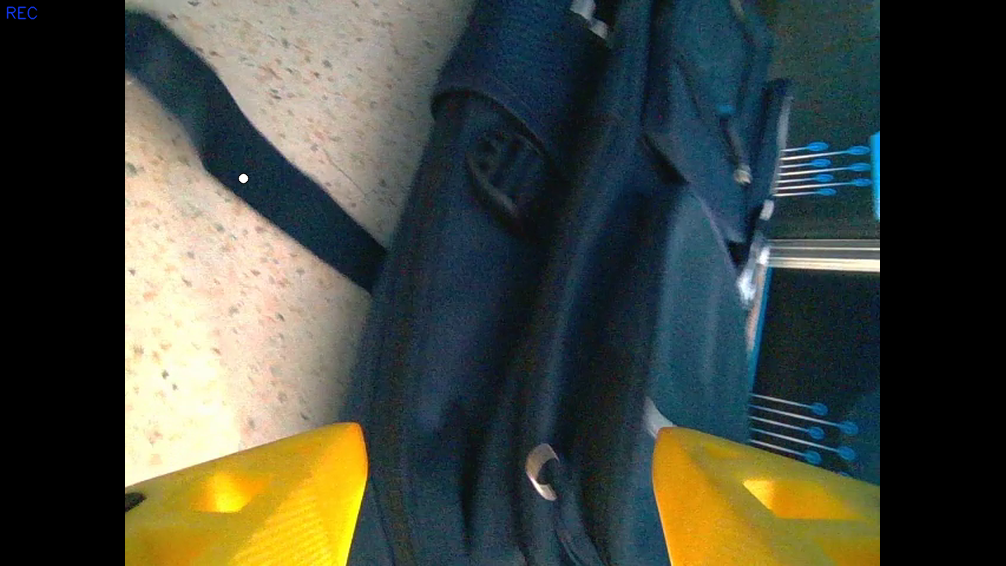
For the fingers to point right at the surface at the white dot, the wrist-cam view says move up.
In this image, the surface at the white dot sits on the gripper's left.
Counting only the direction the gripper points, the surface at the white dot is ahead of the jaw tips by 9.4 centimetres.
